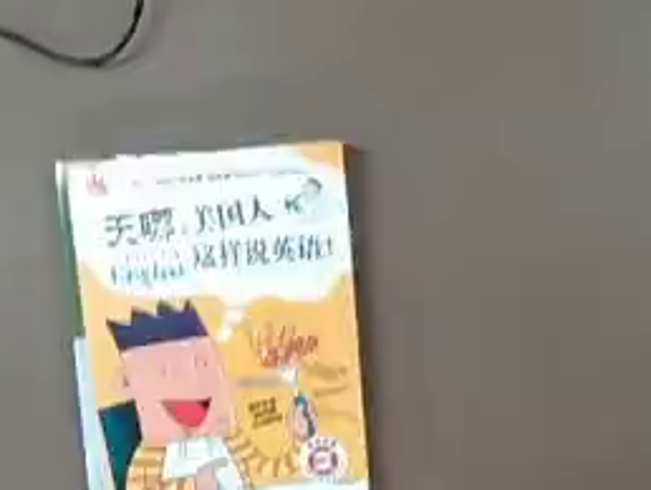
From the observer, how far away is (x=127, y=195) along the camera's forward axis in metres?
0.625

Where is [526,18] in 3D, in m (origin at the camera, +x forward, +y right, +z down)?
(0.630, 0.125, -0.138)

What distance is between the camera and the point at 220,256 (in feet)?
2.033

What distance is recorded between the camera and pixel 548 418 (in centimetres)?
62.9

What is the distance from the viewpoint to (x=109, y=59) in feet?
2.148

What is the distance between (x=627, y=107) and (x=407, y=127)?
0.452ft

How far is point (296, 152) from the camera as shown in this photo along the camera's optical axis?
61.4 centimetres

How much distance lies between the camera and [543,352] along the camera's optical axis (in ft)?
2.065

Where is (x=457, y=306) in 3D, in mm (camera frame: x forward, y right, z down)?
(634, 86, 41)

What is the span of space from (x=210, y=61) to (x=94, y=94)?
0.078m

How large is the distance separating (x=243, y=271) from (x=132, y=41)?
0.542ft

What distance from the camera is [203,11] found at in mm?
649

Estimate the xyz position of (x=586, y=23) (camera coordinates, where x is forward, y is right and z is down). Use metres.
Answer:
(0.627, 0.163, -0.135)

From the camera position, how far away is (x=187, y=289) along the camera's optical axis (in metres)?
0.622

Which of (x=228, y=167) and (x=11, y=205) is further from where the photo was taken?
(x=11, y=205)

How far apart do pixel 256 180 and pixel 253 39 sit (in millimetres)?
94

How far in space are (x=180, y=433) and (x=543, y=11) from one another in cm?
35.0

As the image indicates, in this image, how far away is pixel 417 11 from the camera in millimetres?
637

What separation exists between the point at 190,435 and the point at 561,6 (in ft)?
1.168
